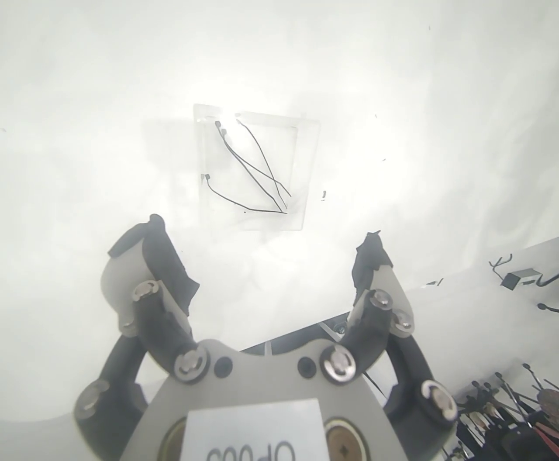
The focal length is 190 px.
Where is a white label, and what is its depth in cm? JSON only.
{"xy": [284, 431], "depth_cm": 4.6}
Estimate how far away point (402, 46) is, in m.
0.18
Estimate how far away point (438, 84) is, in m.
0.20
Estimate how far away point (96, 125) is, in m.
0.15
